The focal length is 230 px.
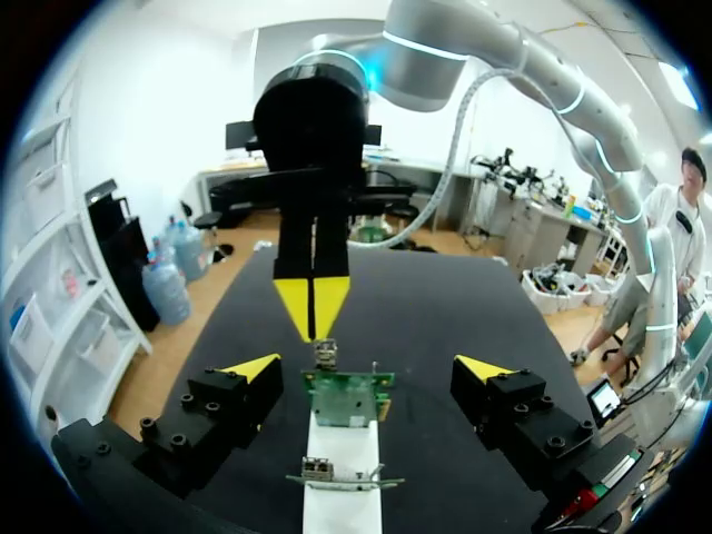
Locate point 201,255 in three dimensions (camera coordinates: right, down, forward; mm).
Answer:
(-1340, -141, 1579)

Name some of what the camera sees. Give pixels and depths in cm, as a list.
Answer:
- green card (347, 396): 16.9 cm

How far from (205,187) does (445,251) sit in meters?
2.65

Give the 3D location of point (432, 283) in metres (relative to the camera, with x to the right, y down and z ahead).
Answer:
(0.143, 0.023, 0.497)

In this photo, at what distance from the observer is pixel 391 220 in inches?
91.36

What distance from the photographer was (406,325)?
1.281ft

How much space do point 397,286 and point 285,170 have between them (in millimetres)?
370

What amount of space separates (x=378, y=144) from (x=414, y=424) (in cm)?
249.0

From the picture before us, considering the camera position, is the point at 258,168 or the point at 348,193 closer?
the point at 348,193

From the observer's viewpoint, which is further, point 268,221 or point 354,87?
point 268,221

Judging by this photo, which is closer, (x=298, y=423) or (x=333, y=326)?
(x=298, y=423)

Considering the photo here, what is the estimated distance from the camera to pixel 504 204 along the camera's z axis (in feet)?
6.75

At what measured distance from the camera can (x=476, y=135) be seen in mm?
2161

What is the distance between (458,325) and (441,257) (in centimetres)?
24.1

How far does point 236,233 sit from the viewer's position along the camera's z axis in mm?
2290

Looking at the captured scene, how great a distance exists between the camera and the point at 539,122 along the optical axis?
189.8 centimetres

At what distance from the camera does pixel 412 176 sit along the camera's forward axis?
7.616ft

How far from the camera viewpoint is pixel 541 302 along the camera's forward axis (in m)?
1.39
